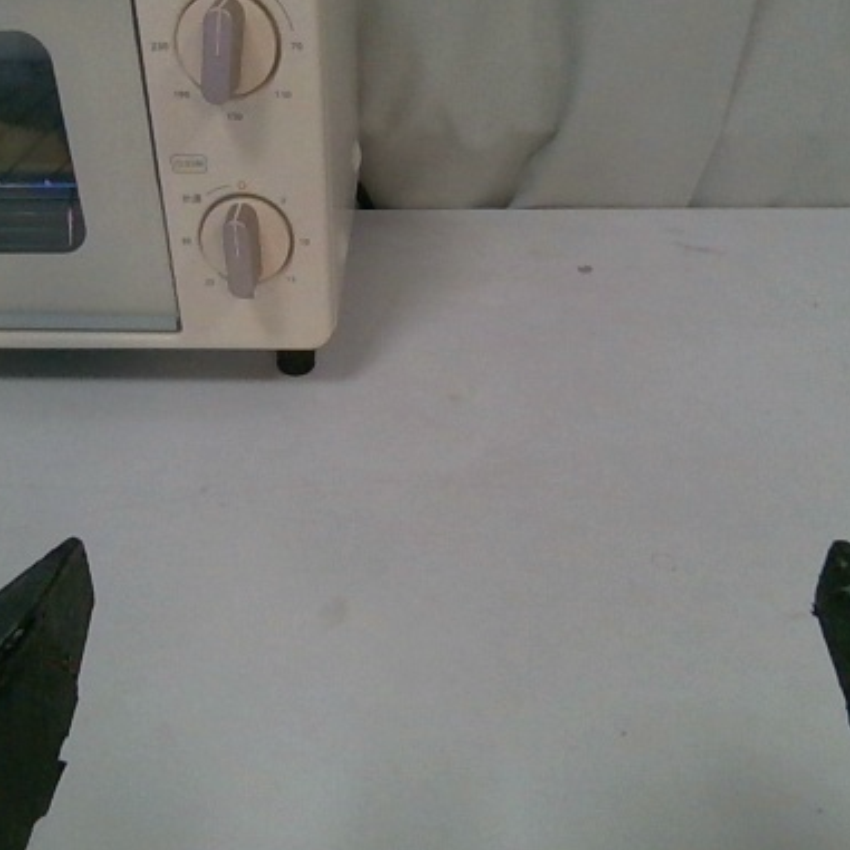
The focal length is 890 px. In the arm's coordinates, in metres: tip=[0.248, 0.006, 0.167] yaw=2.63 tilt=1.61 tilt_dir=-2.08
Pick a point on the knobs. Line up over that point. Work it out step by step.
Knobs: pixel (226, 50)
Going straight down, the gripper lands: below the picture
Offset right in the picture: about -0.056 m
Offset up in the picture: about 0.239 m
Picture right, in the arm's axes = (cos(yaw), sin(yaw)) = (cos(2.63), sin(2.63)) = (-0.872, 0.490)
Picture up, in the arm's axes = (-sin(yaw), cos(yaw)) = (-0.490, -0.872)
Move = offset right * picture right + offset up * picture up = -0.056 * (-0.872, 0.490) + 0.239 * (-0.490, -0.872) = (-0.068, -0.236) m
New position = tip + move = (0.248, 0.006) + (-0.068, -0.236) = (0.180, -0.230) m
Distance to move = sqrt((-0.068)^2 + (-0.236)^2) = 0.246 m
Lined up already (within 0.02 m)? 0.246 >= 0.02, so no
